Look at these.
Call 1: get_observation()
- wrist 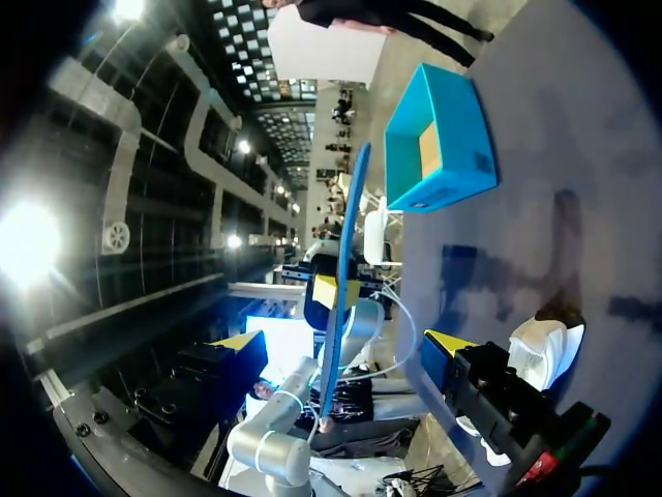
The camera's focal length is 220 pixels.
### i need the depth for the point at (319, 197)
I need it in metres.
around 6.86m

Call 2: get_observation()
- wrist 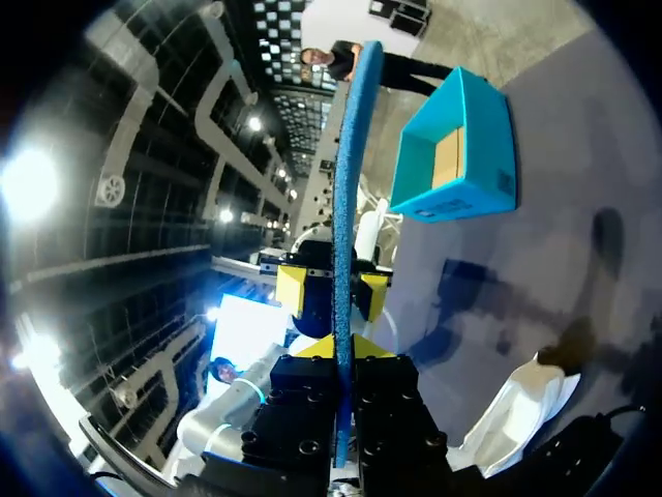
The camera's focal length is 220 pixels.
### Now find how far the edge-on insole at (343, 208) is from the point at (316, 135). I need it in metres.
around 8.10m

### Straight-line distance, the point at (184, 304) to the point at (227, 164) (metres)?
around 4.38m

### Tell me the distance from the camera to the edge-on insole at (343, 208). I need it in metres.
around 0.07m

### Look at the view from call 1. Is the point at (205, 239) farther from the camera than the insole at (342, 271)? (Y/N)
Y

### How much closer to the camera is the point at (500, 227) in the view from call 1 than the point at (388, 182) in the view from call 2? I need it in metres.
3.42m

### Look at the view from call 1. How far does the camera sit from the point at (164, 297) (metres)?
around 3.87m

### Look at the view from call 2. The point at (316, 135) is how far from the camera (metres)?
around 6.89m

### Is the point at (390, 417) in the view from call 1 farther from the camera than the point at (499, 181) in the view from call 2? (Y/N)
Y

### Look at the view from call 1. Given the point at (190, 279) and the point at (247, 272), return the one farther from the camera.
the point at (247, 272)

